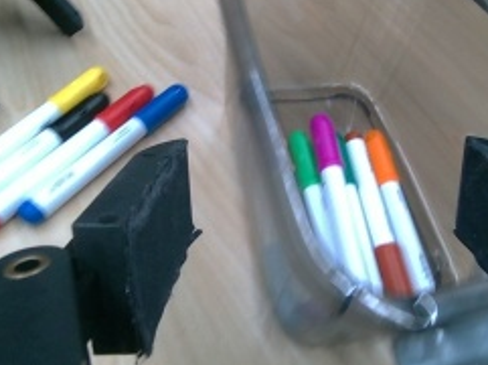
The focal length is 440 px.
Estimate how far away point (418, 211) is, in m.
0.312
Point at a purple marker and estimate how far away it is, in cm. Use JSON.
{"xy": [322, 134], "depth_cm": 30.0}
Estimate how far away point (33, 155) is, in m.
0.265
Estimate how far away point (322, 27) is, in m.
0.329
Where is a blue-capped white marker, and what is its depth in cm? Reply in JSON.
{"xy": [47, 201], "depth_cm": 25.0}
